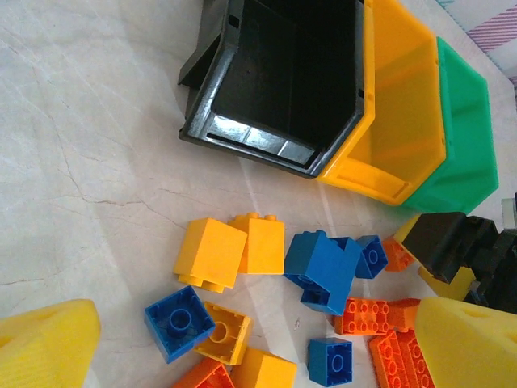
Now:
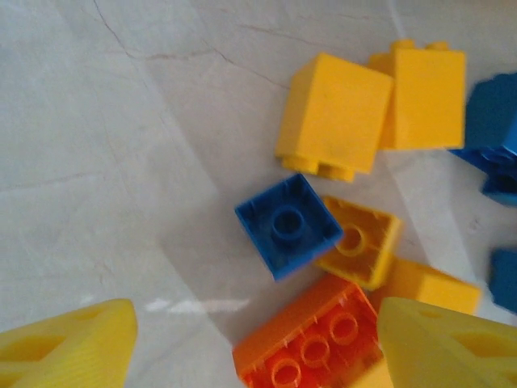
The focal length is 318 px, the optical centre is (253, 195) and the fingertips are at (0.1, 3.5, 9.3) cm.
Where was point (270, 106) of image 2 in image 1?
[173, 239]
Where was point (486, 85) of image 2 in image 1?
[299, 236]
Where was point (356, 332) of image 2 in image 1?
out of view
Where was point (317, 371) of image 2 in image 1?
out of view
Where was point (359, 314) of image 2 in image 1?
[222, 386]
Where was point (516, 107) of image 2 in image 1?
[310, 253]
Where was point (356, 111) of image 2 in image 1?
[226, 251]
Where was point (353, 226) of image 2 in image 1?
[221, 323]
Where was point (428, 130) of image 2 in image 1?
[265, 264]
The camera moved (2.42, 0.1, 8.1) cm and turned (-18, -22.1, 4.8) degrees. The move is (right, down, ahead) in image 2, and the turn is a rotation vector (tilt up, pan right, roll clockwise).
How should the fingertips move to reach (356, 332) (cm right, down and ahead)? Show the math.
Match in image 1: out of view, so can't triangulate
Estimated depth ~ 13.7 cm
Right of the camera = (x - centre x) * depth / focal length = (356 - 253) * 13.7 / 318 = 4.4 cm
Down from the camera = (y - centre y) * depth / focal length = (332 - 195) * 13.7 / 318 = 5.9 cm
Offset = (right, down, depth) - fingertips = (4.4, 5.9, 13.7) - (0.1, 3.5, 9.3) = (4.3, 2.4, 4.4) cm
Between the fingers? no
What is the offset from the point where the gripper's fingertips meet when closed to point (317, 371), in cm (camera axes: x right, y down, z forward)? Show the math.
Match in image 1: out of view, so can't triangulate
Estimated depth ~ 14.1 cm
Right of the camera = (x - centre x) * depth / focal length = (317 - 253) * 14.1 / 318 = 2.8 cm
Down from the camera = (y - centre y) * depth / focal length = (371 - 195) * 14.1 / 318 = 7.8 cm
Offset = (right, down, depth) - fingertips = (2.8, 7.8, 14.1) - (0.1, 3.5, 9.3) = (2.7, 4.3, 4.8) cm
Between the fingers? no
